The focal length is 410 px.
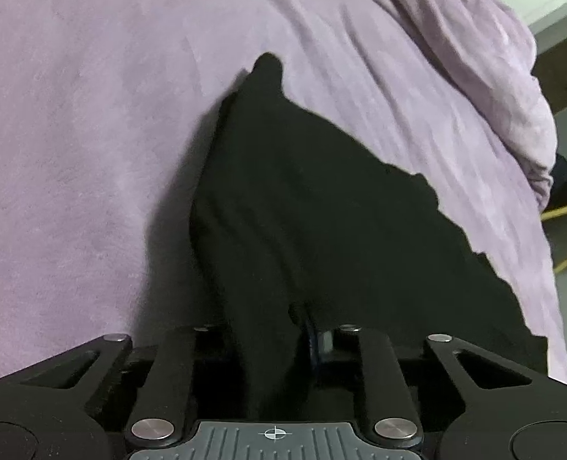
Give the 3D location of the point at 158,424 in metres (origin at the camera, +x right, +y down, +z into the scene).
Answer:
(-0.021, 0.034, 0.063)

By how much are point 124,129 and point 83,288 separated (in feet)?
0.254

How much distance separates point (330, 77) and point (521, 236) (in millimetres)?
469

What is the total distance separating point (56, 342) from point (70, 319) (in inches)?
0.40

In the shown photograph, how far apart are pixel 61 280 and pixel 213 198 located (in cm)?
7.5

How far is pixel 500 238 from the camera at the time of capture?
51.0cm

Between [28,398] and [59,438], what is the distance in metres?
0.014

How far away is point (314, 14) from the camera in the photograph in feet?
1.257

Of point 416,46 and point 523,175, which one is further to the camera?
point 523,175

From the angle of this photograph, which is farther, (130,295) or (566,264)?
(566,264)

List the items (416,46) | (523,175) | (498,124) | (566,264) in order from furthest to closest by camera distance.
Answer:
(566,264) > (523,175) > (498,124) > (416,46)

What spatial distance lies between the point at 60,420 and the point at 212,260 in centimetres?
10.4

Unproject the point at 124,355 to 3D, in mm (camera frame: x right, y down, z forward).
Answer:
(-37, 30, 88)

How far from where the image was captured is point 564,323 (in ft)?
6.046

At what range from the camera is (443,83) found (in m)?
0.668

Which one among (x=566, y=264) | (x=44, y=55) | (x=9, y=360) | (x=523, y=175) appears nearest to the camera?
(x=9, y=360)

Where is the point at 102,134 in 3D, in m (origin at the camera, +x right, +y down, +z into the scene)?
(-0.079, -0.041, 0.164)

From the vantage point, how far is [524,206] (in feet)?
2.435

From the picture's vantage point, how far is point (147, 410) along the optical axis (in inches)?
2.62

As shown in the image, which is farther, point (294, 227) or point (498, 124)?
point (498, 124)

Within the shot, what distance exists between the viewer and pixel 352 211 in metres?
0.236

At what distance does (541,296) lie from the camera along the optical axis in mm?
580

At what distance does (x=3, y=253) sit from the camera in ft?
0.380
